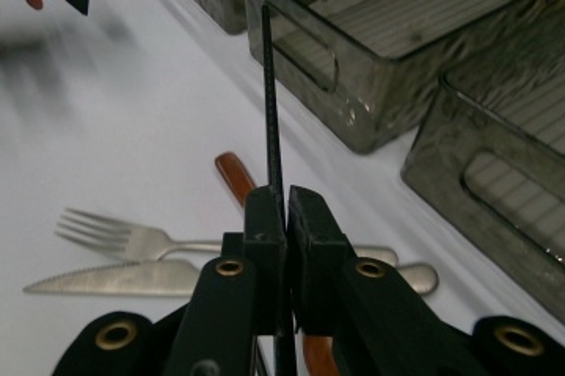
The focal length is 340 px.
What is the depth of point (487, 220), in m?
0.172
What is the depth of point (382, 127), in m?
0.212
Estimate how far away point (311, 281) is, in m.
0.075
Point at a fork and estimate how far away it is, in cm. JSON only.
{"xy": [129, 242], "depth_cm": 21.0}
